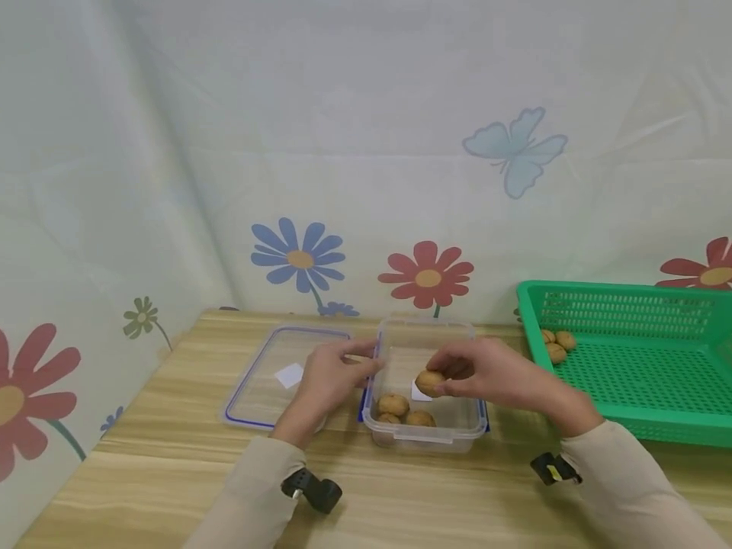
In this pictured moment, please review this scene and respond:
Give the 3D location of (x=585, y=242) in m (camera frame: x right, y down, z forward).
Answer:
(0.320, -0.051, 0.533)

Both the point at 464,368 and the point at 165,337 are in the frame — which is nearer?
the point at 464,368

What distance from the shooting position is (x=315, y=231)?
559 millimetres

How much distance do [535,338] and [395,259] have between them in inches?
9.28

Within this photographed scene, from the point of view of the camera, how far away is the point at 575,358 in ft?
1.879

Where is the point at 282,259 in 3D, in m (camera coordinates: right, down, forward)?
(-0.136, -0.026, 0.614)

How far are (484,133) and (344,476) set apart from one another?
479 millimetres

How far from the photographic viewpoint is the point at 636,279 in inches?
22.37

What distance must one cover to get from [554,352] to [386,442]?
11.40 inches

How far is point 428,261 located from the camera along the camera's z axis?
1.900 feet

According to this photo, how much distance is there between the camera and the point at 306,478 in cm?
36.4

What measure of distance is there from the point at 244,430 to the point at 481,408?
0.996ft

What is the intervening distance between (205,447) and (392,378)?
0.869 ft

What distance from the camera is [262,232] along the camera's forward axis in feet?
1.907

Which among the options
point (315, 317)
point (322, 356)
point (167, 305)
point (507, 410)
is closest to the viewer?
point (322, 356)

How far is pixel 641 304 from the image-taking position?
22.49 inches

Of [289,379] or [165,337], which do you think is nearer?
[289,379]

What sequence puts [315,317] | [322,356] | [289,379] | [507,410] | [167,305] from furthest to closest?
[315,317] > [167,305] > [289,379] > [507,410] > [322,356]

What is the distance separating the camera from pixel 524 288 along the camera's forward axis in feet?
1.900

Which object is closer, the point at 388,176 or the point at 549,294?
the point at 388,176

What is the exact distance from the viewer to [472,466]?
17.34 inches

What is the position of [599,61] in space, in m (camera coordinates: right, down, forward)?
(0.247, -0.249, 0.388)

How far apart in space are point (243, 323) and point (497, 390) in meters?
0.461
